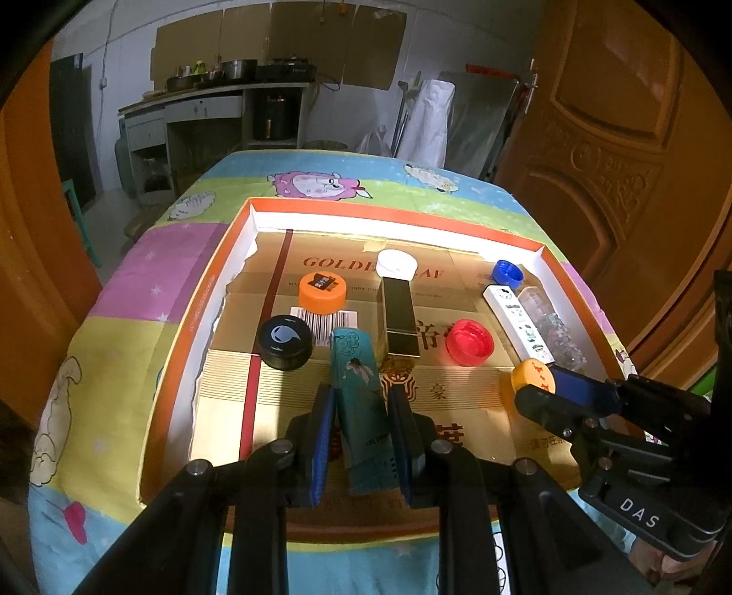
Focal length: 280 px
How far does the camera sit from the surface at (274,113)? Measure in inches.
47.0

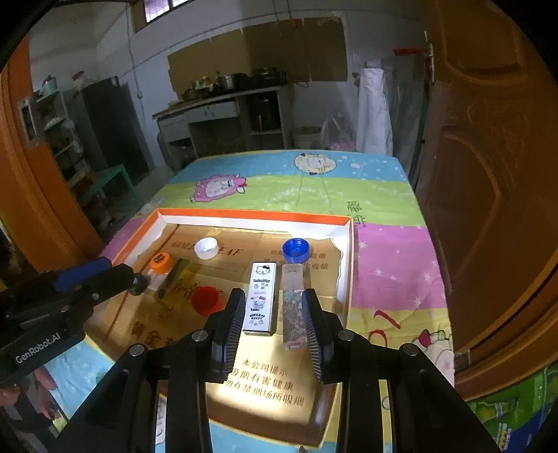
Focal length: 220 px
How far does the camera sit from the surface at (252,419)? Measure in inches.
5.0

